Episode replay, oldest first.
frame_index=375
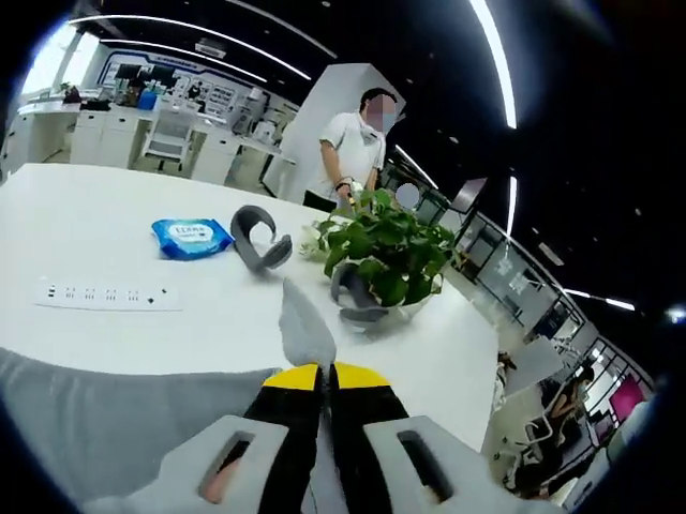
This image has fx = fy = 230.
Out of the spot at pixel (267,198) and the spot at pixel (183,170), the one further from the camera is the spot at pixel (183,170).
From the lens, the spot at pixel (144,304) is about 0.25 meters away.
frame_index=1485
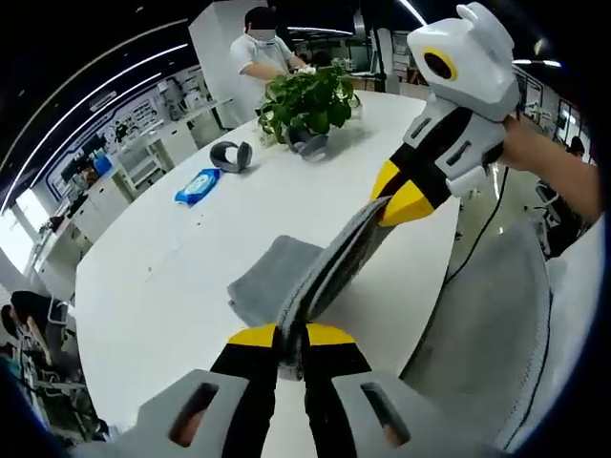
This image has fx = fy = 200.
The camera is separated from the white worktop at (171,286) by 0.40 meters.
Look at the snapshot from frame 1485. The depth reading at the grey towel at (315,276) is 0.12 meters.
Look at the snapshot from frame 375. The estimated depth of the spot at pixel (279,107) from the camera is 4.64 meters.
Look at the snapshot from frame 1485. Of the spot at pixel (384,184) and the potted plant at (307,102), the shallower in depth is the spot at pixel (384,184).
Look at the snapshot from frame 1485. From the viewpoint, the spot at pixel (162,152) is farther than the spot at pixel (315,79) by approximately 1.52 meters.
